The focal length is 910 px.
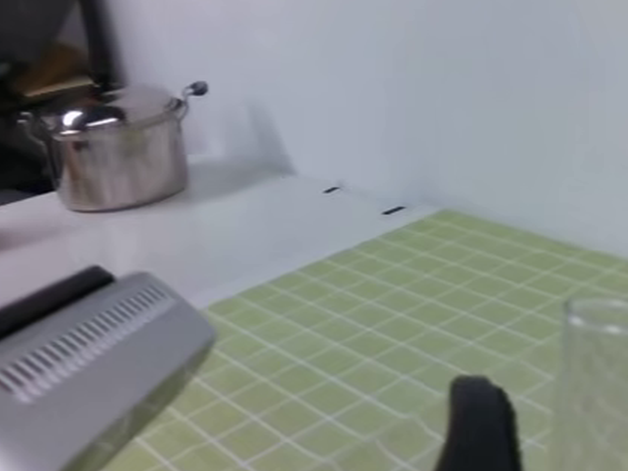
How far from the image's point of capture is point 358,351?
0.807 meters

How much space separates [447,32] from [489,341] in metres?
0.412

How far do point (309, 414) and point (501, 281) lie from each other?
0.288 meters

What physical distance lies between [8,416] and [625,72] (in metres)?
0.822

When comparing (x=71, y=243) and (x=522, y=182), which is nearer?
(x=522, y=182)

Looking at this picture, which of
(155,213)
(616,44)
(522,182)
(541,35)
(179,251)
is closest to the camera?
(616,44)

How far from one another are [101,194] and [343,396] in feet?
2.329

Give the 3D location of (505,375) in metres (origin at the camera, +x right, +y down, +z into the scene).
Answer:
(0.156, 0.114, 0.734)

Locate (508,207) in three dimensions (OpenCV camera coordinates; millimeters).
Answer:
(226, -32, 1048)

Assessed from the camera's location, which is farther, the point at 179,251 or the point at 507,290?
the point at 179,251

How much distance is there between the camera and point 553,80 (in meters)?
0.939

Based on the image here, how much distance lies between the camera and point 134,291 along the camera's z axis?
0.627 feet

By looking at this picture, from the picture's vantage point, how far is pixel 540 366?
0.740 meters

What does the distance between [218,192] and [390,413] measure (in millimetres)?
714

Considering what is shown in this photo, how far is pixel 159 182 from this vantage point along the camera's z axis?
4.444 ft

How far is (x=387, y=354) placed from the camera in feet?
2.604

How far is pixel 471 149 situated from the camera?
1072mm

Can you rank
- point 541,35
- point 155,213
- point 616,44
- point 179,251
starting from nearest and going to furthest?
point 616,44
point 541,35
point 179,251
point 155,213

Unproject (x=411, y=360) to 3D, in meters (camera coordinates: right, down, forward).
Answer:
(0.084, 0.108, 0.779)

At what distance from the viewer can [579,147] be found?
93.9 centimetres

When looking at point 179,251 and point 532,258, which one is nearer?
point 532,258

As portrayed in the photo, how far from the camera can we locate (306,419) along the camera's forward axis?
27.96 inches

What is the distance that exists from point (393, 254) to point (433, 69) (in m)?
0.235
